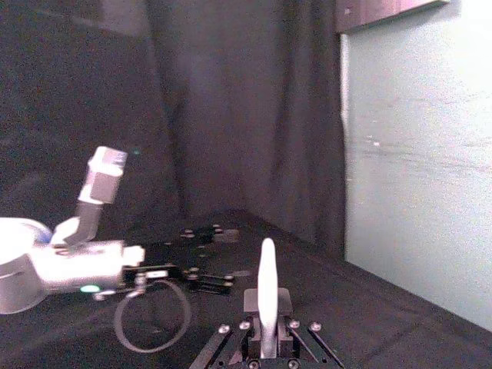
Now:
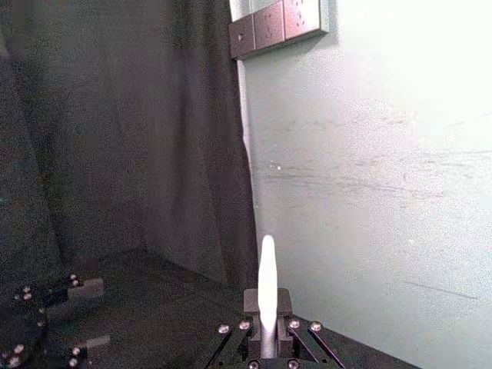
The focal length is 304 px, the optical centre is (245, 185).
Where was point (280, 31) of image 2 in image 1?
[392, 4]
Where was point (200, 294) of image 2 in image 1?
[299, 251]
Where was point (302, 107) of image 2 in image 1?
[408, 83]
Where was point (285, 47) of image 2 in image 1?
[396, 19]
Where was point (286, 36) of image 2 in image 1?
[398, 9]
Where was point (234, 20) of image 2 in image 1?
out of view
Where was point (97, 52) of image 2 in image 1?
[216, 35]
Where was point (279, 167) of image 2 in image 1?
[377, 143]
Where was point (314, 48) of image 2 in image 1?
[430, 20]
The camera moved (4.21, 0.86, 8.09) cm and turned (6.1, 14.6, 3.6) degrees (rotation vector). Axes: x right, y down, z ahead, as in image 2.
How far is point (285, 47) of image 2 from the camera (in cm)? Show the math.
Same point in image 1: (396, 19)
Lens distortion: small
Without the rotation = (396, 19) rotated by (-6.1, -14.6, -3.6) degrees = (296, 64)
Shift in y = 64 - 47 = 17 px
Pixels from centre = 64 - 185 = -121 px
Depth = (focal length · move down - pixels from centre · move ahead) / shift = (304 · 0.86 - (-121) · 8.09) / 17 = (261.44 - (-978.89)) / 17 = 1240.33 / 17 = 73.0 cm
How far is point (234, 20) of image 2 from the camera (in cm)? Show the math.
Same point in image 1: out of view, so can't triangulate
Depth by eye ≈ 78.9 cm
